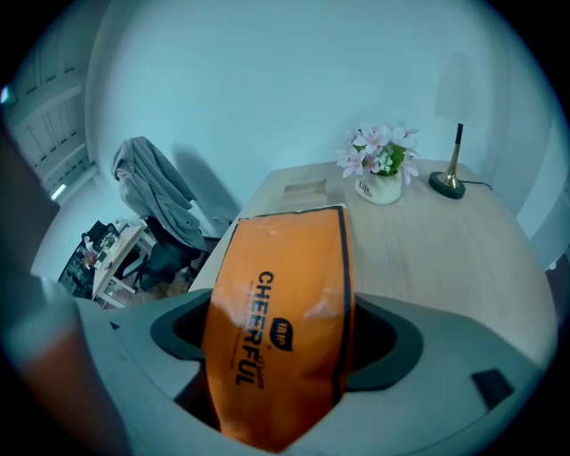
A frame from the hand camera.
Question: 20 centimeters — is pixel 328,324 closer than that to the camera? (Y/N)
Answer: Y

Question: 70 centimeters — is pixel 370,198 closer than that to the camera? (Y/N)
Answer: Y

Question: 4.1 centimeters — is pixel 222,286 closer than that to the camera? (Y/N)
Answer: N

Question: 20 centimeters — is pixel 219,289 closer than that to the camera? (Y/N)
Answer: Y

